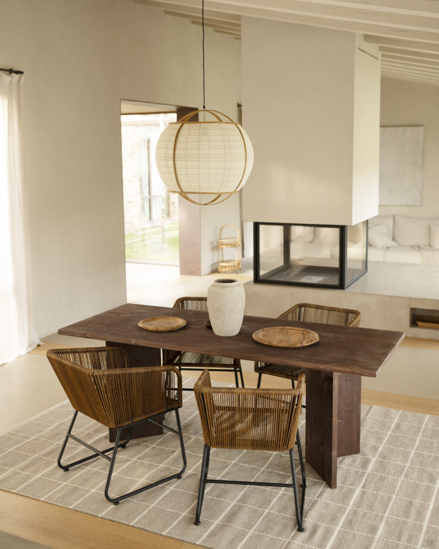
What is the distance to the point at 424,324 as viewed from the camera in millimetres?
5395

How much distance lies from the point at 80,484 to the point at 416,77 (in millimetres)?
6497

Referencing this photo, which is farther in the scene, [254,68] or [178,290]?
[178,290]

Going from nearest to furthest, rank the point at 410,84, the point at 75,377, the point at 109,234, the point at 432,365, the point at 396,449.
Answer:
the point at 75,377
the point at 396,449
the point at 432,365
the point at 109,234
the point at 410,84

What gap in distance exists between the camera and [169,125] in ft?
9.85

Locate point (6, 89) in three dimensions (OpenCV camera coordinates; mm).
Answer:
(-1763, -1524, 4938)

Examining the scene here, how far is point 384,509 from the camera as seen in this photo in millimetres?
2783

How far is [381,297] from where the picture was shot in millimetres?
5473

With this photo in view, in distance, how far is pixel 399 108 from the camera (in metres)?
8.27

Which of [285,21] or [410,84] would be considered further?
[410,84]

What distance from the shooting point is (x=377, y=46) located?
5.79 metres

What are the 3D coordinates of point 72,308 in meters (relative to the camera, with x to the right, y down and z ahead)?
(-1.49, 0.35, 6.03)

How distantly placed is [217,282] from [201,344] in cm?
37

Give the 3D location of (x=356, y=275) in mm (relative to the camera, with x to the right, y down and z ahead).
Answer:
(1376, 6, 6020)

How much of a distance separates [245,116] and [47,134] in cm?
186

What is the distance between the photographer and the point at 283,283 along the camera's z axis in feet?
19.3

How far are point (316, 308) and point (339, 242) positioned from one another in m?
1.82

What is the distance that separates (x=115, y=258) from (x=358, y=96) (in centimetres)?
307

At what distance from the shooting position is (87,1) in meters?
5.84

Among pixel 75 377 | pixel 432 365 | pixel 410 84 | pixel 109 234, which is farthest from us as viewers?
pixel 410 84

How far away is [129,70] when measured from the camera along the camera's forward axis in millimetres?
6512

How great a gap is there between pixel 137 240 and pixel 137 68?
366 cm

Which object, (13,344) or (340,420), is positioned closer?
(340,420)
